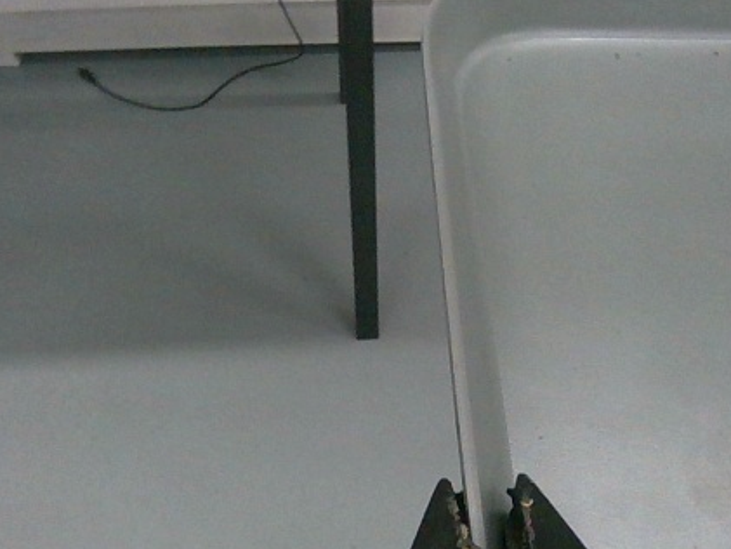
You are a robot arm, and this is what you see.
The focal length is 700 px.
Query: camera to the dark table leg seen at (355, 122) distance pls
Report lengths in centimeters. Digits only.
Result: 90.7
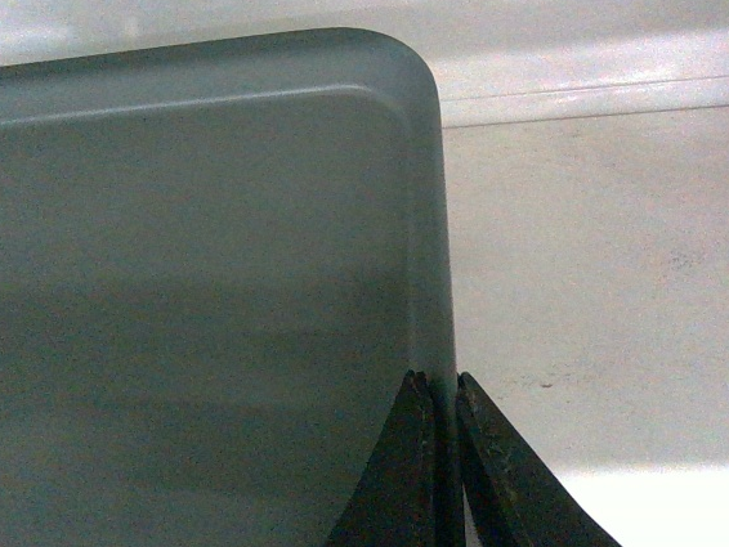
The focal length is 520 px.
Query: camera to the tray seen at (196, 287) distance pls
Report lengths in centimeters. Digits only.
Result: 13.0
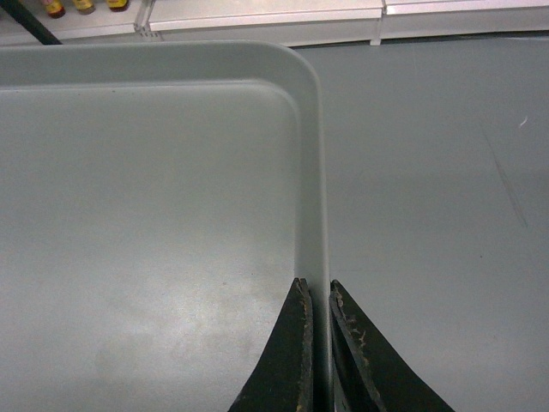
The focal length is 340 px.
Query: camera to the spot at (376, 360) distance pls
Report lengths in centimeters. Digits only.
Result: 6.8
